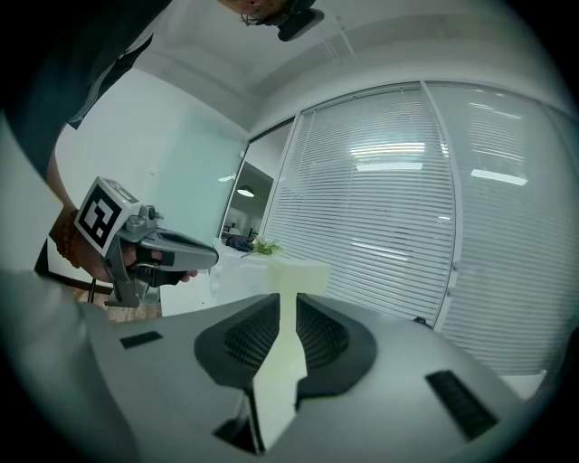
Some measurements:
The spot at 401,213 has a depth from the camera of 49.7 centimeters.
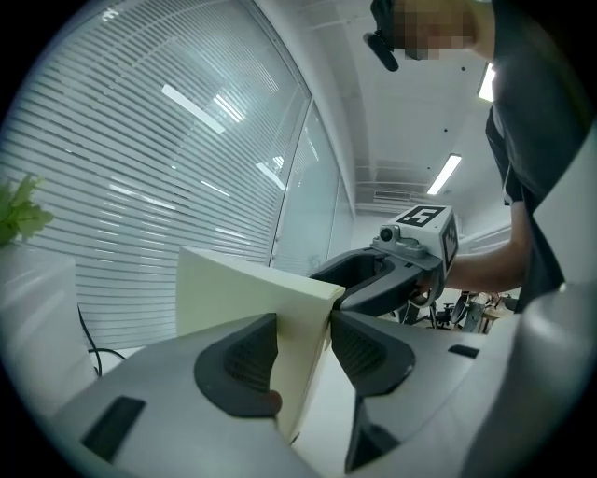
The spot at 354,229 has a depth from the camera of 375.3 centimeters.
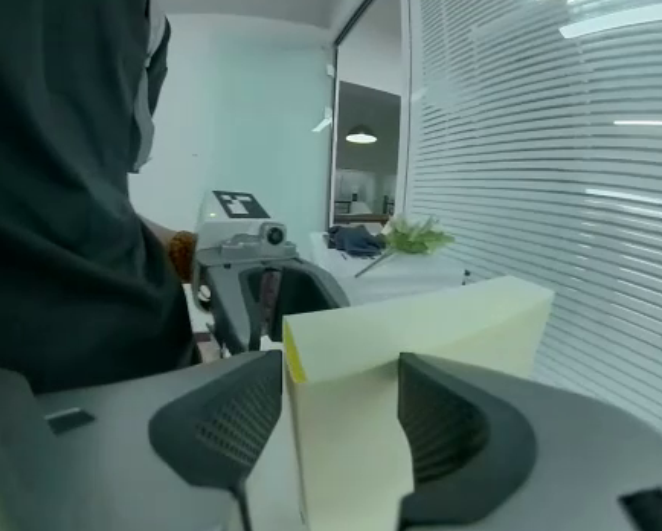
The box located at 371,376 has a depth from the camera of 11.3 centimeters.
